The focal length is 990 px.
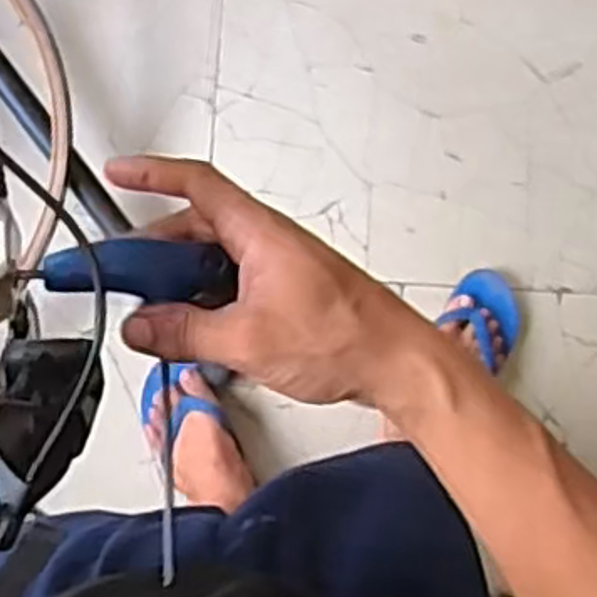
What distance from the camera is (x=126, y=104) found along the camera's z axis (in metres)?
1.324

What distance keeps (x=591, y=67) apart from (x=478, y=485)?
3.552ft

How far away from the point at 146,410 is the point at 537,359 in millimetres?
517

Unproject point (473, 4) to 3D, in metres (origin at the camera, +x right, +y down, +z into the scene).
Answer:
(0.252, -0.421, 1.375)

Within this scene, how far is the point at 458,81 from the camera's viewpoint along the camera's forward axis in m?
1.377

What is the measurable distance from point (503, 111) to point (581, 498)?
3.378 feet

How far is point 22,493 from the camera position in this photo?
0.427 meters

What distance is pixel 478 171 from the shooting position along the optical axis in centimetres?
136.5

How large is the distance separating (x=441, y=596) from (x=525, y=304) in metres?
0.807

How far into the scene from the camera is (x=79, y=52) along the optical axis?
51.18 inches

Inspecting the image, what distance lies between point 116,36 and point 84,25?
0.148ft

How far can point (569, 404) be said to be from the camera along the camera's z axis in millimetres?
1359

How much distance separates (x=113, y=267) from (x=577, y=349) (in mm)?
1004

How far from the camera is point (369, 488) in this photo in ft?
2.356

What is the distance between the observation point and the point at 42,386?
19.16 inches

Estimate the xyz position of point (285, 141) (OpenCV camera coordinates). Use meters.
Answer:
(-0.017, -0.211, 1.316)

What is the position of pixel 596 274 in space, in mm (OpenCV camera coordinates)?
(407, -37, 1371)

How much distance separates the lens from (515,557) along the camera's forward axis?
425 millimetres
